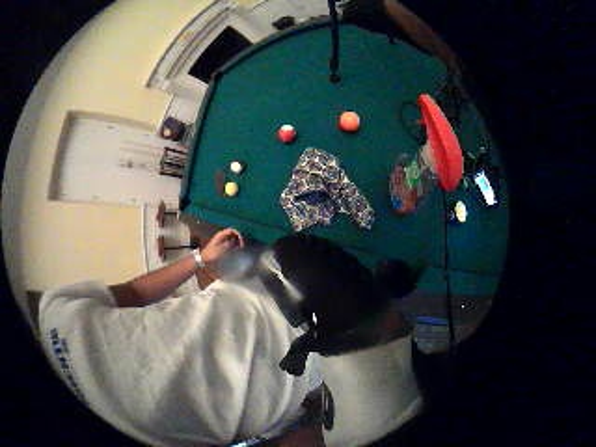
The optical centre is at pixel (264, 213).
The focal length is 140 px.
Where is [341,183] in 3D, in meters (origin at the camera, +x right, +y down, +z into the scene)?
(0.185, -0.073, 0.317)

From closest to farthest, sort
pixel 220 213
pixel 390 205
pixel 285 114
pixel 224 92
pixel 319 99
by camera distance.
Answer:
1. pixel 390 205
2. pixel 319 99
3. pixel 285 114
4. pixel 220 213
5. pixel 224 92

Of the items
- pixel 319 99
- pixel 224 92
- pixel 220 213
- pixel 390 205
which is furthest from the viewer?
pixel 224 92

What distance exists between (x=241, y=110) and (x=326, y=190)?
0.64 metres

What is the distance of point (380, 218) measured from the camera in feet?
0.95

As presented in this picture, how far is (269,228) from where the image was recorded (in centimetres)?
45.9

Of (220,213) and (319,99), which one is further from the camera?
(220,213)

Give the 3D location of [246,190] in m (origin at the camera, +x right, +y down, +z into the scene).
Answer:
(-0.071, -0.094, 0.581)

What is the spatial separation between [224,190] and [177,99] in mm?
2567

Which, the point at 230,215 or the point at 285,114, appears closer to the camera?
the point at 285,114

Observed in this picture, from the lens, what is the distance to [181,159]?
2306 millimetres

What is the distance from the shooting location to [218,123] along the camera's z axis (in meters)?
0.78

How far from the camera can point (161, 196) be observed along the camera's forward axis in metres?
2.23

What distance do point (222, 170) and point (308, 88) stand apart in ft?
1.73

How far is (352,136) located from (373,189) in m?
0.16

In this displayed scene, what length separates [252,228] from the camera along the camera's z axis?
1.644 ft

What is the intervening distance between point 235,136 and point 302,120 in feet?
1.17

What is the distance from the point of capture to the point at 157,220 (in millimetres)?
2030

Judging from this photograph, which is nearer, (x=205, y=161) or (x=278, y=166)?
(x=278, y=166)

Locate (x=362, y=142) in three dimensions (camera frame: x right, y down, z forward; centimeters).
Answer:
(26.4, -19.4, 31.8)

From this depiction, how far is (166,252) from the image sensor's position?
2.09m

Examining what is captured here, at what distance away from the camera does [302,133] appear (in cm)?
43.5

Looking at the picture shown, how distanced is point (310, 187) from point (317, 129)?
0.768 ft
